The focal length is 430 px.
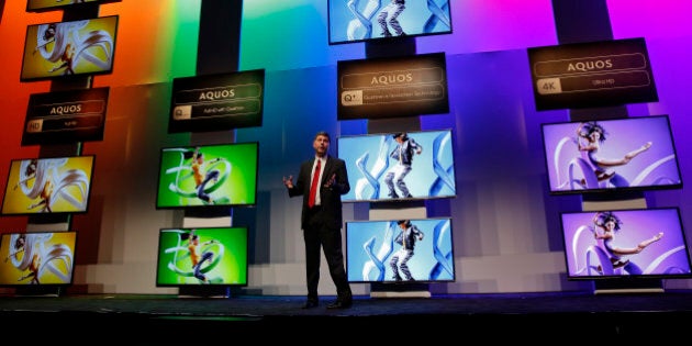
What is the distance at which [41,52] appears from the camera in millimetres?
5656

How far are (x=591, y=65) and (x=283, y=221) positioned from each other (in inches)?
150

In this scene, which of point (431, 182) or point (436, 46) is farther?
point (436, 46)

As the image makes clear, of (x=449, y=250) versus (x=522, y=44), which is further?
(x=522, y=44)

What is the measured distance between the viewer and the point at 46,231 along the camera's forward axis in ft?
17.1

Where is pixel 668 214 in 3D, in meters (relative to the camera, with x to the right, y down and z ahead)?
(2.98, 0.39, 4.00)

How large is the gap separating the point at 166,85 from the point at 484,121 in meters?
4.25

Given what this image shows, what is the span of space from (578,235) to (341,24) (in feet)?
11.0

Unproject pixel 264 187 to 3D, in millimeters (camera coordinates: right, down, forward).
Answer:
(-1030, 180, 5453)

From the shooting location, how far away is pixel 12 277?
5035mm

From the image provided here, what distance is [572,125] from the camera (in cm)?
432

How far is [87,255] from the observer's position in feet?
18.6

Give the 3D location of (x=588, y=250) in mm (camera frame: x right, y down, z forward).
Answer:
(2274, 732, 4066)

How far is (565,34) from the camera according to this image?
16.1ft

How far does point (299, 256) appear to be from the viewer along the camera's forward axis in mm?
5168

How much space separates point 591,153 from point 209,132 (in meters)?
4.20

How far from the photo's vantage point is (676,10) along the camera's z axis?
16.5 feet

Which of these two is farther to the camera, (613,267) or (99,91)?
(99,91)

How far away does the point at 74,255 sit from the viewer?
5.00m

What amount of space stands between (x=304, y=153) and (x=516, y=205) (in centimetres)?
258

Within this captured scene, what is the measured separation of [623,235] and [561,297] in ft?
2.63
